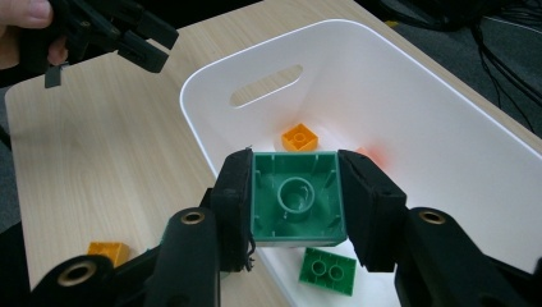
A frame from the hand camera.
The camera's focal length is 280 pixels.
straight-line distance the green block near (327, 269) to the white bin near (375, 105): 166 millimeters
